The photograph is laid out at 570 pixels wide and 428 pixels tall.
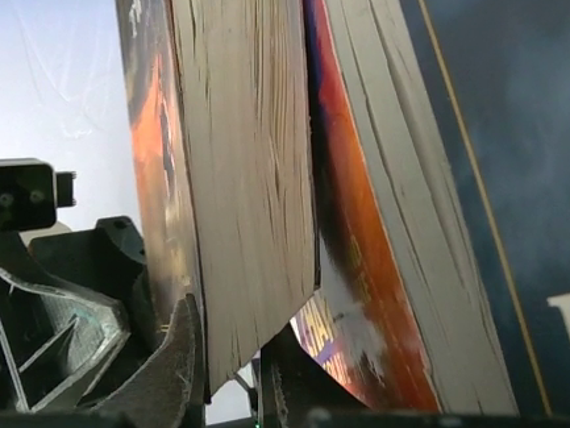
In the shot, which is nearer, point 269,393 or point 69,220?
point 269,393

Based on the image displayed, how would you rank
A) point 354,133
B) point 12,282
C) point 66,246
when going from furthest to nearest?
point 66,246 > point 12,282 > point 354,133

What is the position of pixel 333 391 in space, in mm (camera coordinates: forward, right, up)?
(84, 8, -29)

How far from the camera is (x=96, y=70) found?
614 millimetres

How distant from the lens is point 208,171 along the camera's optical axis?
0.113 metres

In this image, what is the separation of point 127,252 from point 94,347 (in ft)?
0.305

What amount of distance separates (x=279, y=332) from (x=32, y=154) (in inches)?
23.89

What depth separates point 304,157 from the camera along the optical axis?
124 mm

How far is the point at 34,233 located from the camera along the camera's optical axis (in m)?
0.307

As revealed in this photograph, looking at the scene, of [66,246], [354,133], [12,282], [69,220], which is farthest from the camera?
[69,220]

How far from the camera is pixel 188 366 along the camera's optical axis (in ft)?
0.303

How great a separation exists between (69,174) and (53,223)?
0.111 ft

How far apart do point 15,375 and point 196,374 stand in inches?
7.26

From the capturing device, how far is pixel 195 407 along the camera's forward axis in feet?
0.240

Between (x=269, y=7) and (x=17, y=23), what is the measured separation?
1.903ft

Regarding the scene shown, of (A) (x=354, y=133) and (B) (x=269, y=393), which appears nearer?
(B) (x=269, y=393)

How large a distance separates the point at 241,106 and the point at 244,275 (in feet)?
0.127

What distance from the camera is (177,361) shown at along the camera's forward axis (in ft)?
0.310

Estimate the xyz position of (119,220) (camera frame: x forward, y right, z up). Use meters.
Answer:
(0.313, -0.103, -0.004)

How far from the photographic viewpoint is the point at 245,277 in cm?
11.3

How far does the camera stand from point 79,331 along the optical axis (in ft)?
0.689

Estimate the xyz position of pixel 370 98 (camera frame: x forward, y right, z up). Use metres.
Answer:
(0.103, 0.017, 0.023)
